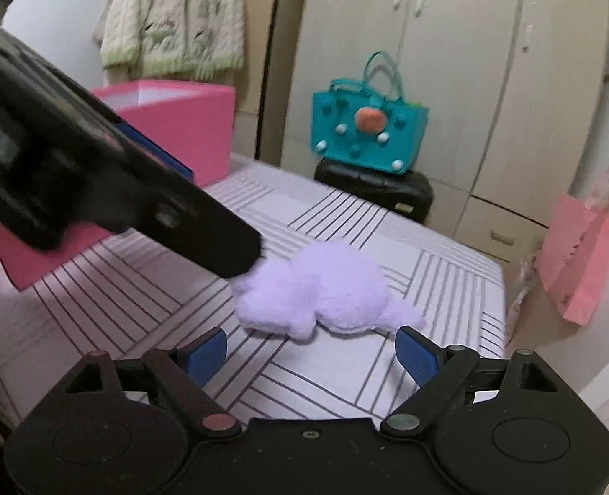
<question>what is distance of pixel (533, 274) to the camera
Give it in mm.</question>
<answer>856 mm</answer>
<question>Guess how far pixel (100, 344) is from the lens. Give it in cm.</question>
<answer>15.8 cm</answer>
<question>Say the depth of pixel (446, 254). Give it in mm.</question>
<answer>313 mm</answer>
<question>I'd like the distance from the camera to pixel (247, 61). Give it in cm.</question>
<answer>114.1 cm</answer>
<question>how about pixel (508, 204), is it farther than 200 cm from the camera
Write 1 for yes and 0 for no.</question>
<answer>0</answer>
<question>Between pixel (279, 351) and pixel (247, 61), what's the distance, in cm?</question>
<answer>130.2 cm</answer>
